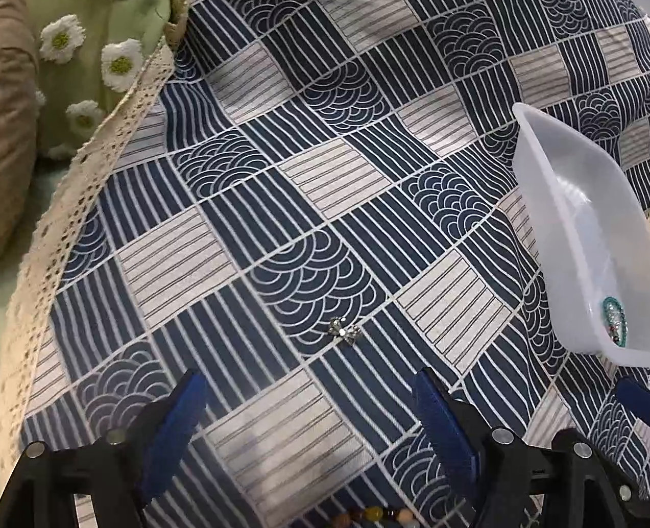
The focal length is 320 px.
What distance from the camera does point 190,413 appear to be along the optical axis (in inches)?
3.39

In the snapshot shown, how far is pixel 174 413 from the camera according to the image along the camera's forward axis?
75 millimetres

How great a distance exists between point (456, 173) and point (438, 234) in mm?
85

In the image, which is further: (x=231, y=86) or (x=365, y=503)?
(x=231, y=86)

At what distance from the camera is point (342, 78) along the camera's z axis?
0.281 meters

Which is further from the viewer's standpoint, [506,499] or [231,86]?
[231,86]

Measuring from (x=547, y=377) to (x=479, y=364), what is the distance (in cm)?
7.4

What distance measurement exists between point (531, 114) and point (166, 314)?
39.8 cm

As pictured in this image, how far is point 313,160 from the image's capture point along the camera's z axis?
0.875 feet

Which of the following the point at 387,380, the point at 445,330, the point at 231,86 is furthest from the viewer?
the point at 231,86

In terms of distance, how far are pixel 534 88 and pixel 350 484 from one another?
412 mm

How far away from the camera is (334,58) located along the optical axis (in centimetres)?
26.4

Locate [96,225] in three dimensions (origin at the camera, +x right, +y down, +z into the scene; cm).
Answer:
(-18.4, -3.6, 20.5)

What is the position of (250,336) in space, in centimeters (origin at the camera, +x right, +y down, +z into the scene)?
(-4.6, 4.4, 18.6)

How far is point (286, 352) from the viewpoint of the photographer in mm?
184

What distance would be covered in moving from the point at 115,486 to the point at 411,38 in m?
0.362

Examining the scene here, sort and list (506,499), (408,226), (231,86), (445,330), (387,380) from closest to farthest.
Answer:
(506,499) → (387,380) → (445,330) → (408,226) → (231,86)

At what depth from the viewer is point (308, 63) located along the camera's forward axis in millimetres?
268

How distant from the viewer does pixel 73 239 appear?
0.618ft

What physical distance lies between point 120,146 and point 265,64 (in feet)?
0.534

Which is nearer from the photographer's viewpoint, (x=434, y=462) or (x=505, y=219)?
(x=434, y=462)

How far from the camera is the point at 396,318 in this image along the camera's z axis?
20.4 centimetres

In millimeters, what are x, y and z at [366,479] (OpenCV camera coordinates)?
(26, 125, 151)
